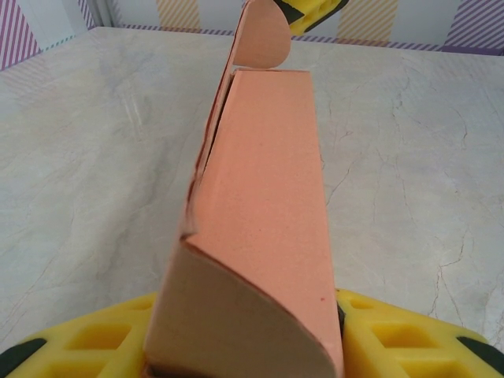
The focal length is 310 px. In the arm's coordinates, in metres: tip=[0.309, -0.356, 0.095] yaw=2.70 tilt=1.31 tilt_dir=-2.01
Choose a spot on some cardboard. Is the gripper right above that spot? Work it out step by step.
Cardboard: at (246, 306)
Going straight down, the gripper lands at: (250, 307)
Error right in the picture ~ 0.001 m
Error up in the picture ~ -0.015 m
Picture right, in the arm's axes = (cos(yaw), sin(yaw)) = (cos(2.70), sin(2.70)) = (-0.904, 0.427)
Picture up, in the arm's axes = (-sin(yaw), cos(yaw)) = (-0.427, -0.904)
Move = error right * picture right + error up * picture up = 0.001 * (-0.904, 0.427) + (-0.015) * (-0.427, -0.904) = (0.006, 0.014) m
Target = tip + move = (0.309, -0.356) + (0.006, 0.014) = (0.315, -0.342) m
Distance to move = sqrt(0.006**2 + 0.014**2) = 0.015 m
Lined up (within 0.02 m)? 0.015 < 0.02, so yes
